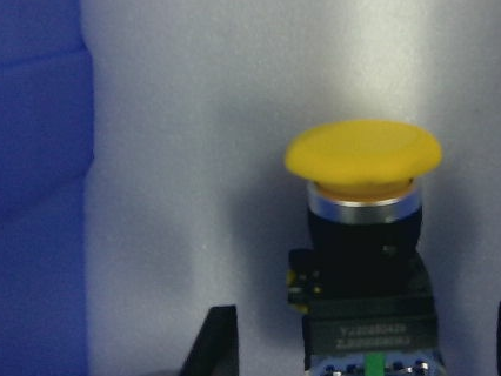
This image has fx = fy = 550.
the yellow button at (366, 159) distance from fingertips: 0.058 m
